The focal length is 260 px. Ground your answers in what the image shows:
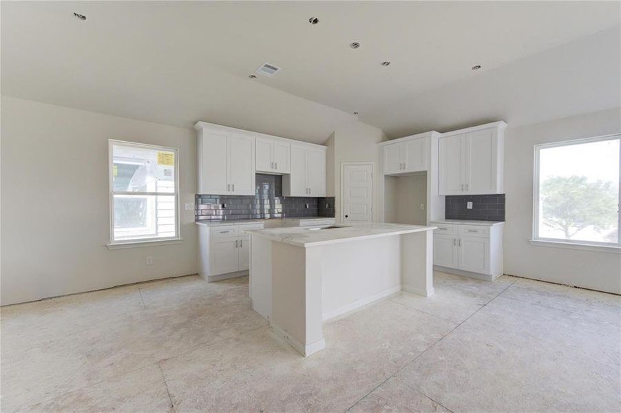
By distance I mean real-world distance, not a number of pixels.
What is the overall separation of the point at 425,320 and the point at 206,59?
3.87 metres

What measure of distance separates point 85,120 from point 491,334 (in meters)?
5.38

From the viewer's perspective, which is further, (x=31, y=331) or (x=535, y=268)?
(x=535, y=268)

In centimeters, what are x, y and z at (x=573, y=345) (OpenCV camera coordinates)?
(223, 118, 217)

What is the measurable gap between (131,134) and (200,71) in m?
1.47

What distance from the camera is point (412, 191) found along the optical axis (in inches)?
213

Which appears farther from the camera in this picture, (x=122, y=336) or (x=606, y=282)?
(x=606, y=282)

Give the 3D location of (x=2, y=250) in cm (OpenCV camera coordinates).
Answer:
(-361, 52, 301)

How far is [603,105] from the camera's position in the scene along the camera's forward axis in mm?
3420

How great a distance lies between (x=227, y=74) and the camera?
3.46 m

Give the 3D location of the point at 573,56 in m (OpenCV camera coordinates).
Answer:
(3.02, -1.72, 2.95)

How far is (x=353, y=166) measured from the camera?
5473mm

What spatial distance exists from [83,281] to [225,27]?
3.68 meters

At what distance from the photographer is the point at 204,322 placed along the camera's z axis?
261 cm

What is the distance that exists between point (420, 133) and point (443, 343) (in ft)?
12.3

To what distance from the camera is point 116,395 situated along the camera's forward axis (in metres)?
1.64

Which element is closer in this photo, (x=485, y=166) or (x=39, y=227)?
(x=39, y=227)

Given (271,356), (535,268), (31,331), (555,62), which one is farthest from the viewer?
(535,268)

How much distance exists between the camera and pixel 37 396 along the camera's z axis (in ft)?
5.34

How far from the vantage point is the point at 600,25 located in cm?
256

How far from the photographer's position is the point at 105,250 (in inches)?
142

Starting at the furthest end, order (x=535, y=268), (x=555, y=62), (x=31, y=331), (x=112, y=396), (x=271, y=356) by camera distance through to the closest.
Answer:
(x=535, y=268), (x=555, y=62), (x=31, y=331), (x=271, y=356), (x=112, y=396)

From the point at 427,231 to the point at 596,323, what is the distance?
1.75m
